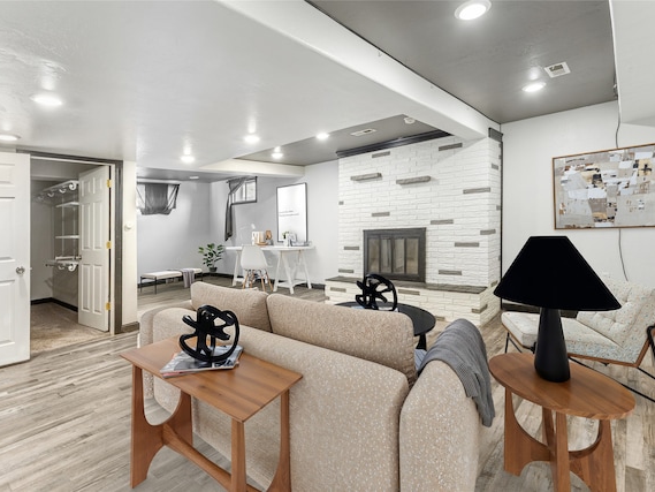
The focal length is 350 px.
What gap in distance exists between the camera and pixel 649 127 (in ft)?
11.7

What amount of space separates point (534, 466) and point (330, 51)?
2.47m

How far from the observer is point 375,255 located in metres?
5.21

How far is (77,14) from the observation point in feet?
4.85

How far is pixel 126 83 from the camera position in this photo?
7.04ft

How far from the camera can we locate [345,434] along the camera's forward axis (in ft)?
4.28

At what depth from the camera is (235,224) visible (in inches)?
327

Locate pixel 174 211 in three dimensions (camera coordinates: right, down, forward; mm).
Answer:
(-3591, -812, 8116)

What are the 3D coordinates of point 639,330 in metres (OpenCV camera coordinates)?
(2.01, 0.54, 2.22)

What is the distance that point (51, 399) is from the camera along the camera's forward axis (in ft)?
8.29

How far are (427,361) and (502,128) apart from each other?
4096mm

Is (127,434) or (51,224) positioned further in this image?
(51,224)

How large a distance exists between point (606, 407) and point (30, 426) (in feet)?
10.2

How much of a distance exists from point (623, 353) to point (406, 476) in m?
1.98

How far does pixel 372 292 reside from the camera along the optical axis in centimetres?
259

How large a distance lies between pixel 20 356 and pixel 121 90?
2.74 m

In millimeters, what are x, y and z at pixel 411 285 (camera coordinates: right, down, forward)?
(1134, 527, 4658)

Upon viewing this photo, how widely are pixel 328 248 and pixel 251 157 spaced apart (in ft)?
7.01

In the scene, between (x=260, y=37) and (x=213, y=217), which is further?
(x=213, y=217)

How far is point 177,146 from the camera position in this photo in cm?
381

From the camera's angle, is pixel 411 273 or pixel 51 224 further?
pixel 51 224

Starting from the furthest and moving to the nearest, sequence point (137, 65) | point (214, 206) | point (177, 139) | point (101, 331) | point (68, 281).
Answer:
1. point (214, 206)
2. point (68, 281)
3. point (101, 331)
4. point (177, 139)
5. point (137, 65)

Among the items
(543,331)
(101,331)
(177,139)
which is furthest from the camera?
(101,331)
